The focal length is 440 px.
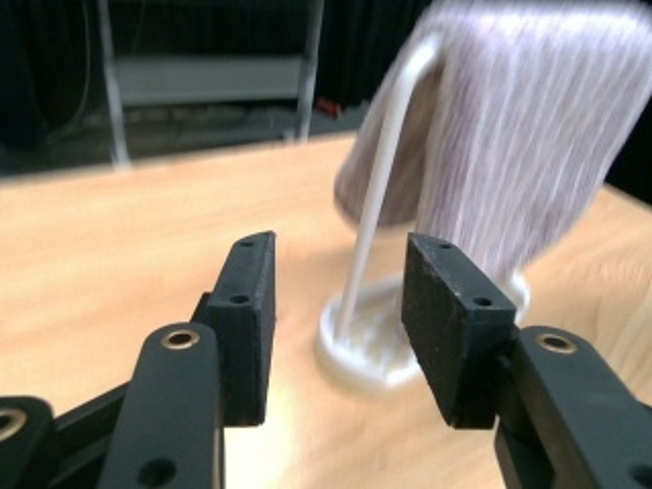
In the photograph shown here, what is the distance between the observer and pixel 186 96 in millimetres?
1621

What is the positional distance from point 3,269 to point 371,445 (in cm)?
27.3

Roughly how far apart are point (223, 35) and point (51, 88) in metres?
0.732

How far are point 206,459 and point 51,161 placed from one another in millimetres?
1860

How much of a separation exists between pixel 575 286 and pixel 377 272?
170mm

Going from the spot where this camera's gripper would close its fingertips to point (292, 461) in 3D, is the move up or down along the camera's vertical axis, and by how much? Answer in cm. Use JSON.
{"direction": "down", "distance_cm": 10.4}

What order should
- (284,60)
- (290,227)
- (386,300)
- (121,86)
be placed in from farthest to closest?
(284,60) → (121,86) → (290,227) → (386,300)

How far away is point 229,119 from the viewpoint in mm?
2121

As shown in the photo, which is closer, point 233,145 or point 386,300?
point 386,300

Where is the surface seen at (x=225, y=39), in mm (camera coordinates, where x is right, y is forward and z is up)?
(-443, 1903, 896)

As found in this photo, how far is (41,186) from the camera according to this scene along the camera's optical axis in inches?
15.00

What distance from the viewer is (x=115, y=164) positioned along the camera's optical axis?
1.581 metres

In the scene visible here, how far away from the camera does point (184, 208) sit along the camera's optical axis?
1.269 feet

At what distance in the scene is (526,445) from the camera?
68 millimetres

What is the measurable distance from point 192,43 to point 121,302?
1.851 metres

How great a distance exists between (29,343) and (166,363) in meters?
0.252

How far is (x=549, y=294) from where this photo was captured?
1.212 feet

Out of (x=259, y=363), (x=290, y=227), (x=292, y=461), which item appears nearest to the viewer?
(x=259, y=363)

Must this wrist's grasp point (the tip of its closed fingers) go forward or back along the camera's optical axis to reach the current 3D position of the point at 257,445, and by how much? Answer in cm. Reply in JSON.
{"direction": "forward", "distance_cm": 11.5}

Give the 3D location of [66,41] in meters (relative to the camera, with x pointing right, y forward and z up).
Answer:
(-0.984, 1.604, 0.769)

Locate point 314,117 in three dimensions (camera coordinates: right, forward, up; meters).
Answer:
(-0.064, 2.353, 0.677)

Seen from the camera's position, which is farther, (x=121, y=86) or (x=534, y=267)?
(x=121, y=86)

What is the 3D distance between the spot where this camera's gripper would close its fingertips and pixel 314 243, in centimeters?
26.3

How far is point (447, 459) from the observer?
241mm

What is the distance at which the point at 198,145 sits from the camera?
6.093 ft

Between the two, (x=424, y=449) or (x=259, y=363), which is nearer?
(x=259, y=363)

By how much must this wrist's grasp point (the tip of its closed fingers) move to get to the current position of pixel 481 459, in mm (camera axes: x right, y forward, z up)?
(82, 131, -109)
